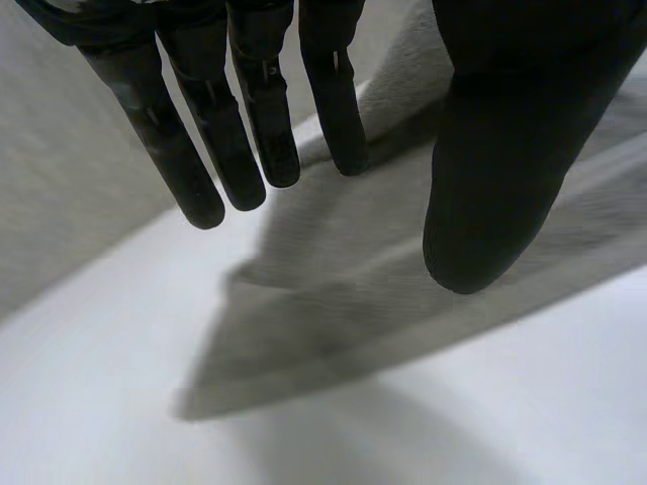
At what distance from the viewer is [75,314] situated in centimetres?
46.9

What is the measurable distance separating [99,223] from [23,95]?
0.187 m

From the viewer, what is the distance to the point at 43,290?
557 mm

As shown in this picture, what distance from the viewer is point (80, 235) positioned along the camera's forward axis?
0.573 m

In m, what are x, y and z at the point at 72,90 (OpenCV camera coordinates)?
(-0.343, -0.212, 0.534)

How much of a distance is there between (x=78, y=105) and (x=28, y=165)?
103mm

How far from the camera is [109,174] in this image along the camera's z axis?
1.906 feet

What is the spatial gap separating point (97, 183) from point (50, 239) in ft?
0.333

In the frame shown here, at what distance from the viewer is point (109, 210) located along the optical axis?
590 mm

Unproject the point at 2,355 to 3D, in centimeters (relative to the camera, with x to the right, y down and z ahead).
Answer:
(-37.4, 12.7, 45.7)

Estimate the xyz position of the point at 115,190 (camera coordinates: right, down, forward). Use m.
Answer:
(-0.313, -0.083, 0.591)

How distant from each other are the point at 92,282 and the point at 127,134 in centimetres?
22.3

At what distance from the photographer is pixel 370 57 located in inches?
33.17

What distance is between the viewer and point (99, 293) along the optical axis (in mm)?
488

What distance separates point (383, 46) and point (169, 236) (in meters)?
0.628

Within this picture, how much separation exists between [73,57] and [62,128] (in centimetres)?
9.7

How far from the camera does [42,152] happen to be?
527 millimetres

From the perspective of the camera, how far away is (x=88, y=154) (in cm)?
56.0
